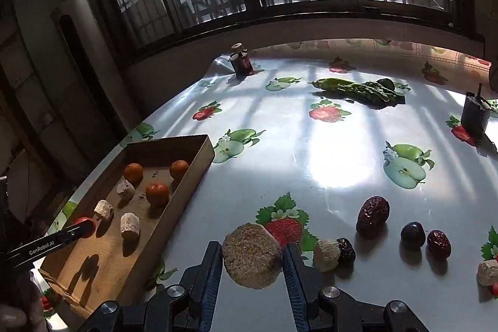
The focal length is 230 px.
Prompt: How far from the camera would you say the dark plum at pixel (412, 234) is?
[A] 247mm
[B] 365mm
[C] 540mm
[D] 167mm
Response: [D] 167mm

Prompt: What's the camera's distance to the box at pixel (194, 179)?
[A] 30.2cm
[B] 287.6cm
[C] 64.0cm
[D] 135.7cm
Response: [A] 30.2cm

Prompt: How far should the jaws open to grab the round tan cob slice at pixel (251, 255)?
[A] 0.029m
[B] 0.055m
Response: [A] 0.029m

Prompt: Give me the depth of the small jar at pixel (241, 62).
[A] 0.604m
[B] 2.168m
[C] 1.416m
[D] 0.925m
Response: [A] 0.604m

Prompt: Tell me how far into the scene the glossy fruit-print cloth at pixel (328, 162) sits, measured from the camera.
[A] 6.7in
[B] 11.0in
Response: [B] 11.0in

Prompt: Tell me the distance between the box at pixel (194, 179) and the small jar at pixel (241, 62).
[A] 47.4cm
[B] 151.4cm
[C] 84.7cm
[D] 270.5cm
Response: [A] 47.4cm

